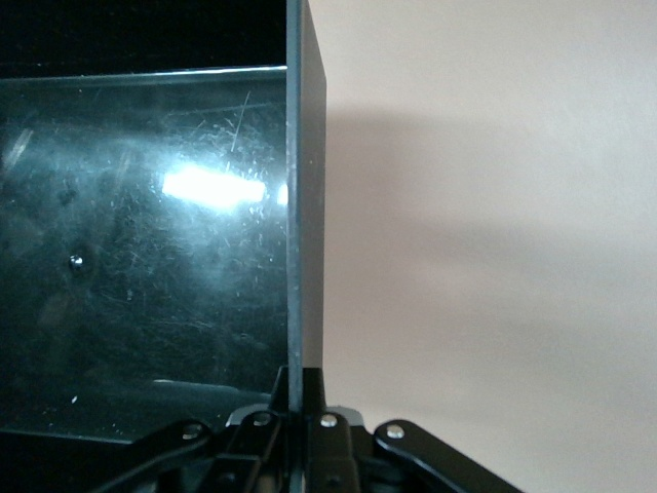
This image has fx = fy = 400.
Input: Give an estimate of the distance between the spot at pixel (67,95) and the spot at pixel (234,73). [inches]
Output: 4.1 in.
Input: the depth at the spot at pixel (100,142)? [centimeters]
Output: 23.5 cm.
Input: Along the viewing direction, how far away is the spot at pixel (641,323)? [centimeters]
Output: 33.9 cm.
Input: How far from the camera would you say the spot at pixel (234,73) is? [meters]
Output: 0.223 m.
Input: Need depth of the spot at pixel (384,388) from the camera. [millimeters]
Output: 375 mm.
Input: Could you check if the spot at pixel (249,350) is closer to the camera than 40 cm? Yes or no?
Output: Yes.
